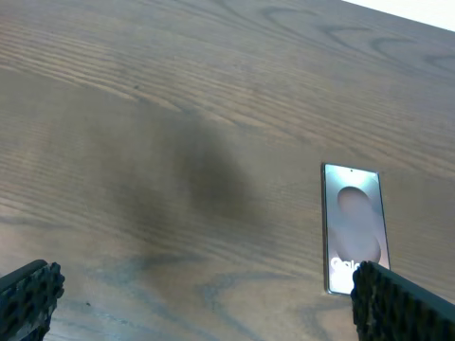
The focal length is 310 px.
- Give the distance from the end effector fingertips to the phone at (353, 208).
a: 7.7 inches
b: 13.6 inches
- b: 13.6 inches
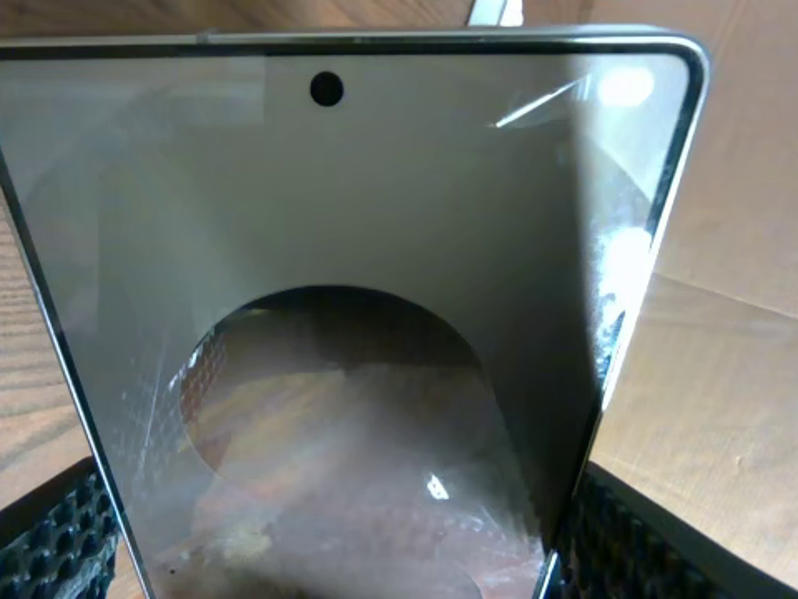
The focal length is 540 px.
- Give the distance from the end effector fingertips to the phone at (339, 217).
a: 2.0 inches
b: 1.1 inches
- a: 2.0 inches
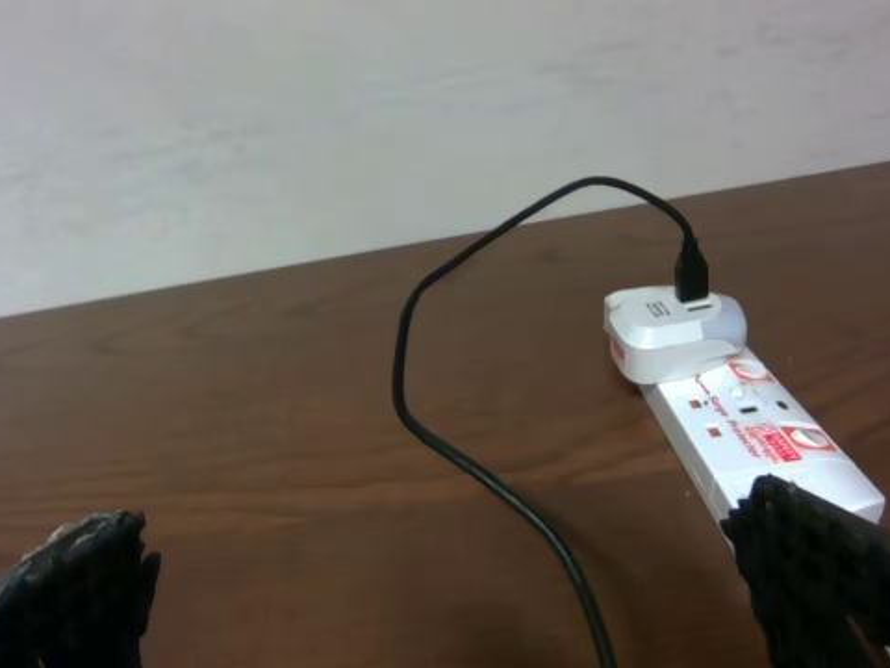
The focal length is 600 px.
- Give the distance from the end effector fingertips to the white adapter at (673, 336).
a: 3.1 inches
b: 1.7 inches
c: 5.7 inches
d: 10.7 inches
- d: 10.7 inches
